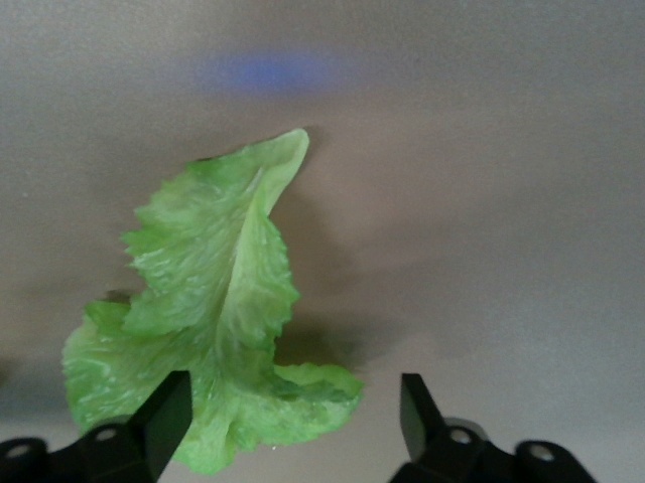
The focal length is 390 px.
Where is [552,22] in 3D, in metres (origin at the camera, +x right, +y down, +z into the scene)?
(0.064, -0.062, 0.109)

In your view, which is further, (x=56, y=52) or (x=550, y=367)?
(x=550, y=367)

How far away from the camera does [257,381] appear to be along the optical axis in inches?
5.78

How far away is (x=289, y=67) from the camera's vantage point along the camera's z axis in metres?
0.112

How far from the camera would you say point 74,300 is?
15.2 cm

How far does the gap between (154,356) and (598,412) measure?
0.222 meters

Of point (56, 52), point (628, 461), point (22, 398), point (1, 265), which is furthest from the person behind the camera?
point (628, 461)

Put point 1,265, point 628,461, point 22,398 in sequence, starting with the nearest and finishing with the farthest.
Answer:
point 1,265
point 22,398
point 628,461

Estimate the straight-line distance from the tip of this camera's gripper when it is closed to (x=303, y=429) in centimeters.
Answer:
3.3

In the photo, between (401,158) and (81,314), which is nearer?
(401,158)

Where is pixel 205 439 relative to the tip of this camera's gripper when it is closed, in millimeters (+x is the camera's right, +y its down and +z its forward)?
(-44, 29, 12)

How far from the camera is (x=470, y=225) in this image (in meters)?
0.142

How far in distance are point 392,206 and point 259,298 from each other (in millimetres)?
55

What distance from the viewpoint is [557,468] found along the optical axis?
9.2 cm

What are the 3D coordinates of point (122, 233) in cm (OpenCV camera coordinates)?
(-6.6, -0.3, 12.6)

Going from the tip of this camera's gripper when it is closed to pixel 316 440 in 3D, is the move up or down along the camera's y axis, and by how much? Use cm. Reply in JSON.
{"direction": "down", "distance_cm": 4.5}

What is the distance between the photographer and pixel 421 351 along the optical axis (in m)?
0.175

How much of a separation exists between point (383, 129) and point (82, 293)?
0.423ft

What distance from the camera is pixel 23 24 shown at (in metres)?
0.104

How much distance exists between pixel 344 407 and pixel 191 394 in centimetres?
6.7

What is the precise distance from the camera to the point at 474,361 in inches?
7.09

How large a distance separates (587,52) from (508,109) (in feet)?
0.083

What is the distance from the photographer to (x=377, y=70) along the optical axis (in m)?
0.113

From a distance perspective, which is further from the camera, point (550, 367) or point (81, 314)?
point (550, 367)

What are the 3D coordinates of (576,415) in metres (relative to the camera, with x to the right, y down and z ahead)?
(0.134, 0.091, 0.205)

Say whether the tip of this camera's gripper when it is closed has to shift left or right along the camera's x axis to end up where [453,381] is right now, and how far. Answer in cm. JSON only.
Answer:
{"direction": "right", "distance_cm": 7.2}
